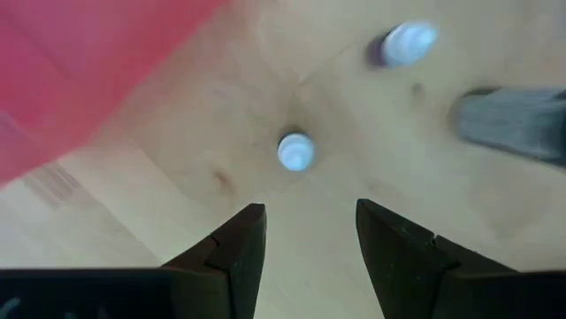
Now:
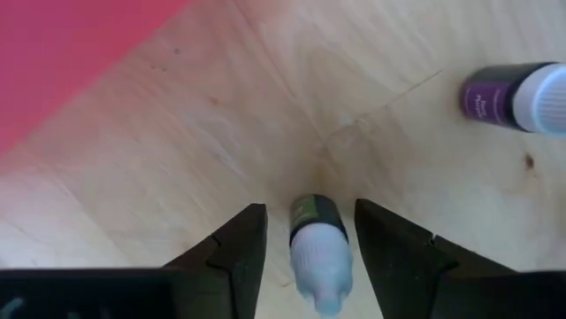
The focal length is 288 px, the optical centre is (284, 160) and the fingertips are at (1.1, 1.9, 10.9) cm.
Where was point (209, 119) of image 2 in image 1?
[221, 87]
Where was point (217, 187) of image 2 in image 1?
[232, 129]
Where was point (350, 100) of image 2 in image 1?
[304, 64]
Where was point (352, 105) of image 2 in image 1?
[306, 66]
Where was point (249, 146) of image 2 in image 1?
[248, 101]
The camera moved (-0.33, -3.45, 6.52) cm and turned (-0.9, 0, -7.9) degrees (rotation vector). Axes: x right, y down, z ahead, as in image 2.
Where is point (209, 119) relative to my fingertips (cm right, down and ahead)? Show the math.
Same point in image 1: (221, 87)
Lens distortion: small
Without the rotation = (221, 87) rotated by (0.9, 0, 7.9) degrees = (232, 74)
Shift in y = 74 - 119 = -45 px
Pixels from centre = 74 - 160 = -86 px
Depth = (focal length · move down - pixels from centre · move ahead) / shift = (288 · (-3.45) - (-86) · 6.52) / (-45) = (-993.6 - (-560.72)) / (-45) = -432.88 / (-45) = 9.6 cm
Right of the camera = (x - centre x) · depth / focal length = (209 - 284) · 9.6 / 288 = -2.5 cm
Down from the camera = (y - centre y) · depth / focal length = (119 - 160) · 9.6 / 288 = -1.4 cm
From the fingertips = (right, down, depth) - fingertips = (-2.5, -1.4, 9.6) - (1.1, 1.9, 10.9) = (-3.6, -3.3, -1.3) cm
Between the fingers? no
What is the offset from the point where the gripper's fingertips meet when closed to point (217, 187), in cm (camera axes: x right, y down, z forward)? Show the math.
Same point in image 1: (232, 129)
Lens distortion: small
Without the rotation = (232, 129) rotated by (0.9, 0, 7.9) degrees = (237, 118)
Shift in y = 118 - 187 = -69 px
Pixels from centre = 118 - 160 = -42 px
Depth = (focal length · move down - pixels from centre · move ahead) / shift = (288 · (-3.45) - (-42) · 6.52) / (-69) = (-993.6 - (-273.84)) / (-69) = -719.76 / (-69) = 10.4 cm
Right of the camera = (x - centre x) · depth / focal length = (217 - 284) · 10.4 / 288 = -2.4 cm
Down from the camera = (y - centre y) · depth / focal length = (187 - 160) · 10.4 / 288 = 1.0 cm
From the fingertips = (right, down, depth) - fingertips = (-2.4, 1.0, 10.4) - (1.1, 1.9, 10.9) = (-3.5, -0.9, -0.5) cm
Between the fingers? maybe
